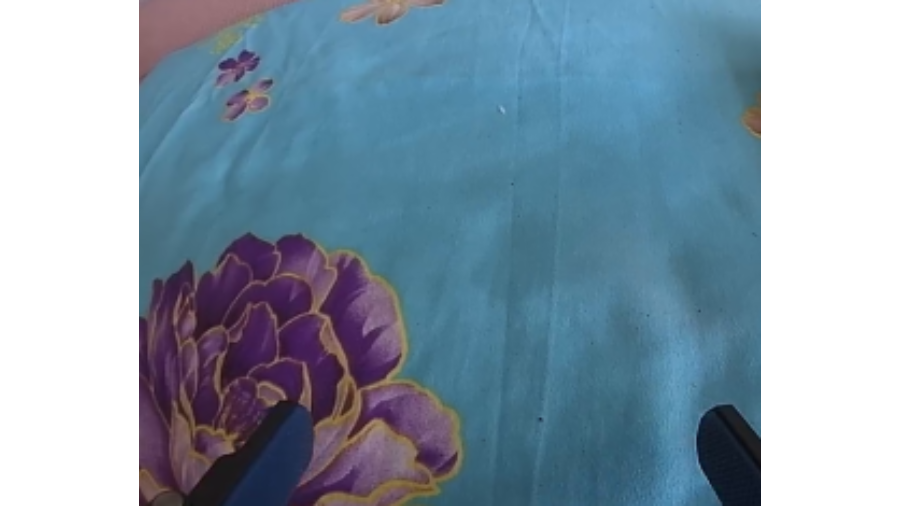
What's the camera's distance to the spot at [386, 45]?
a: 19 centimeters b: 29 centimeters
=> b
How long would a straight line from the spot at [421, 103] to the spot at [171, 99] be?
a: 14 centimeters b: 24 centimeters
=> b
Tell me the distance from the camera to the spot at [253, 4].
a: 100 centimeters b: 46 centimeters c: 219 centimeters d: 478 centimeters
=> b
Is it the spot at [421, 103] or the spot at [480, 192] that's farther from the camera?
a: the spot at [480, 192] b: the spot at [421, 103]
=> b
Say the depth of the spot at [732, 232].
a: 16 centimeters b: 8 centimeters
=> a
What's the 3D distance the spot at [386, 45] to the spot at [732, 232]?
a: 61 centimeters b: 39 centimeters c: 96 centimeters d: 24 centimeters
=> d
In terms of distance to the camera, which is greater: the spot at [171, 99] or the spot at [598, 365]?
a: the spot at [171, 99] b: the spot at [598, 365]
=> a
